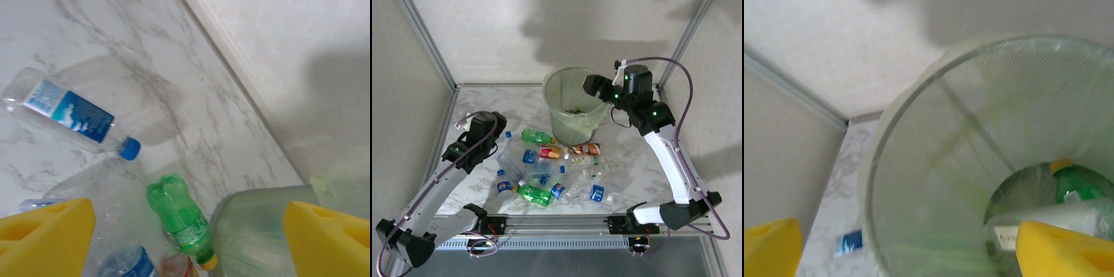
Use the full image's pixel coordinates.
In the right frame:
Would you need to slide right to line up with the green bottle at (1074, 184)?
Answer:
yes
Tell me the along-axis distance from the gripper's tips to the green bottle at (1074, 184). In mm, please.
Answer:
255mm
